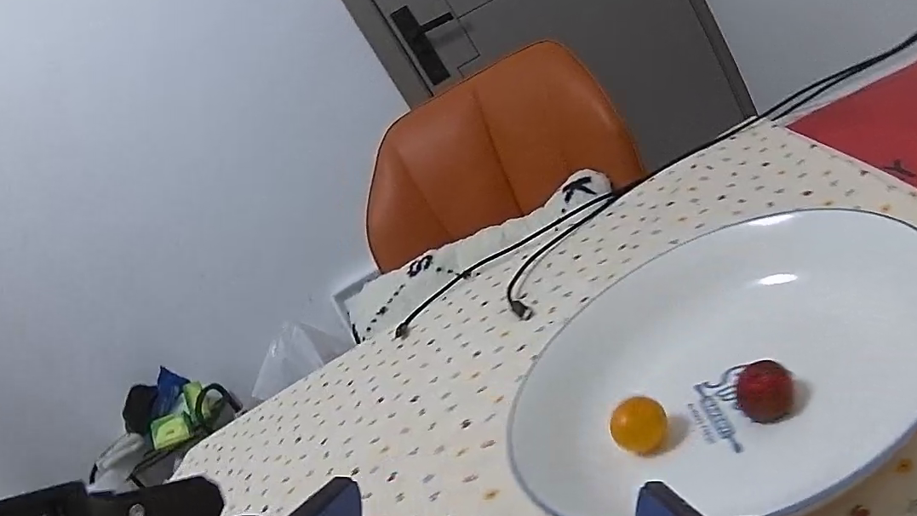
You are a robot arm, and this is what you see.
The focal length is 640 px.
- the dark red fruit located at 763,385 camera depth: 0.240 metres.
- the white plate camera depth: 0.266 metres.
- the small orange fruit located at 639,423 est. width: 0.026 metres.
